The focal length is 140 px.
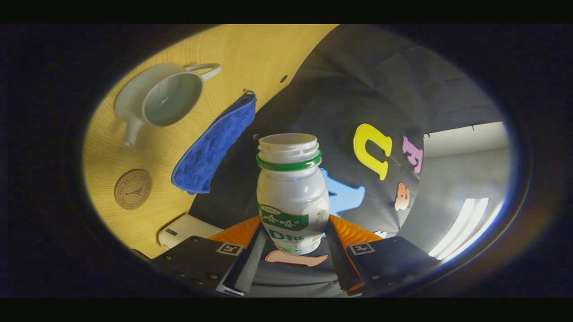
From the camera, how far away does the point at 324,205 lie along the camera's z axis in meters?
0.104

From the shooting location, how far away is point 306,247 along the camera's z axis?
4.80 inches

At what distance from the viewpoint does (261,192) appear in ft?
0.323

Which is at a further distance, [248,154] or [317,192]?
[248,154]

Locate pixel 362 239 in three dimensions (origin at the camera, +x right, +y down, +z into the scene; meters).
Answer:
(0.060, 0.061, 0.080)

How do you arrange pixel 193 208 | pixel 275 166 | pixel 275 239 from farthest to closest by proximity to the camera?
pixel 193 208 → pixel 275 239 → pixel 275 166

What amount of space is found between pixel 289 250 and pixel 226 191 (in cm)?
37.7

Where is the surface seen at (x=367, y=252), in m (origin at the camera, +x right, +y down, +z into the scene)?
(0.052, 0.059, 0.058)

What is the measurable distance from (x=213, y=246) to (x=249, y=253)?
0.026 m

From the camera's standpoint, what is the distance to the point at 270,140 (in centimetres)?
8.8

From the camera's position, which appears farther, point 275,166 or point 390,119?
point 390,119

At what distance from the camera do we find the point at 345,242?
82 mm

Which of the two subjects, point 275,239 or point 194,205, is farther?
point 194,205

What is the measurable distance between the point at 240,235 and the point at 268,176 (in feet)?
0.207

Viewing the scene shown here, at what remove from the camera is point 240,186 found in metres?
0.444

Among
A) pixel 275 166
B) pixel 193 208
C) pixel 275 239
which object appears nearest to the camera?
pixel 275 166

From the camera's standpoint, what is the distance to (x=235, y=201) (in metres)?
0.438

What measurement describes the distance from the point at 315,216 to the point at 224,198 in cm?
41.7

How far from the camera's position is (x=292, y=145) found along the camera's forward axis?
3.12 inches

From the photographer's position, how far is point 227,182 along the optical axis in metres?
0.435

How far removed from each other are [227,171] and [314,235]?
40.1 cm

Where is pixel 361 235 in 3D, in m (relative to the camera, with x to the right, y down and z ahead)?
(0.063, 0.061, 0.088)

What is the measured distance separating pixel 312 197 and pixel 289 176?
0.081 feet
